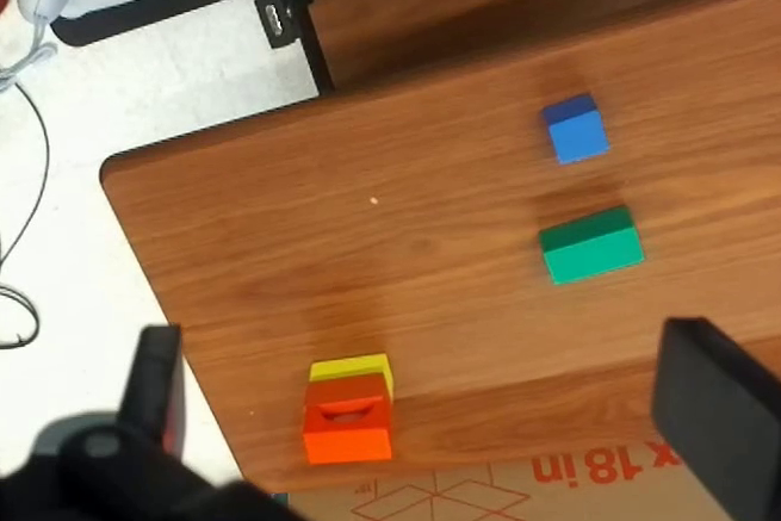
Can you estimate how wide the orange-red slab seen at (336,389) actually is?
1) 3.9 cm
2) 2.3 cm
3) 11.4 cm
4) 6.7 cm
4
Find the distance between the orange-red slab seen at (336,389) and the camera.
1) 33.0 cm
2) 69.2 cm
2
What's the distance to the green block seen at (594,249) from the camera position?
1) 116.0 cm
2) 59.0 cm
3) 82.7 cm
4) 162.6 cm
2
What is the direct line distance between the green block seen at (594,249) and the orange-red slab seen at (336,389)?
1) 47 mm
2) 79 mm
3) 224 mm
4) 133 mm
3
